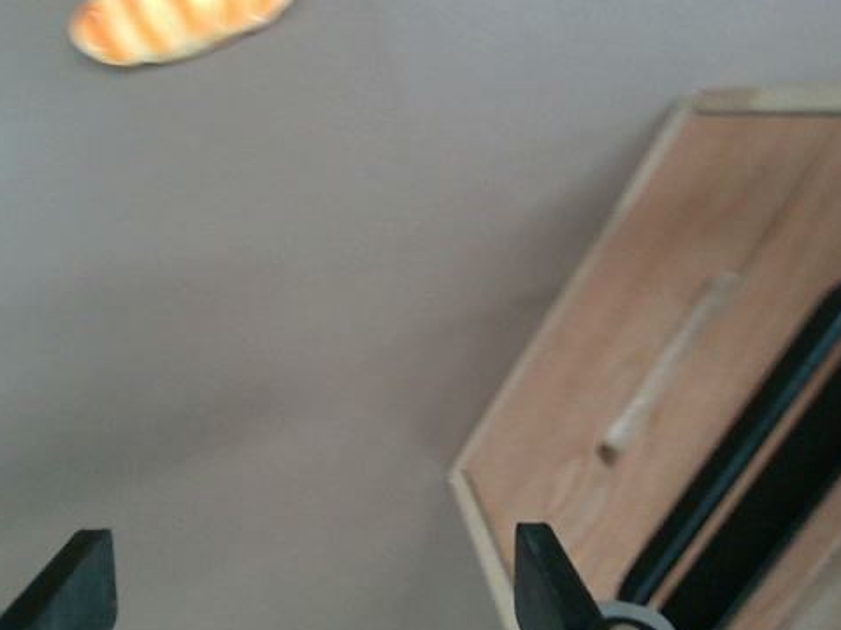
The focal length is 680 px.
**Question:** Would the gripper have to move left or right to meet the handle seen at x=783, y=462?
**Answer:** Right.

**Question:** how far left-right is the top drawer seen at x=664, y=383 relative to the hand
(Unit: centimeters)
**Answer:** 17.2 centimeters to the right.

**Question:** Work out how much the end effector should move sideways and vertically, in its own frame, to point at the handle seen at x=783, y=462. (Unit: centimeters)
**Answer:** 17.8 centimeters to the right; 3.2 centimeters down.

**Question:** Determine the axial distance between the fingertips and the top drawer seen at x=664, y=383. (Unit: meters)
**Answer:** Approximately 0.188 meters.

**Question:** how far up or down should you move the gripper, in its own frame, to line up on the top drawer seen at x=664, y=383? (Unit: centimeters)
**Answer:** 3.0 centimeters down.

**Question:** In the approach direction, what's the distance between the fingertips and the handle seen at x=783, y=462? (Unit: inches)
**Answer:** Approximately 3.7 inches.

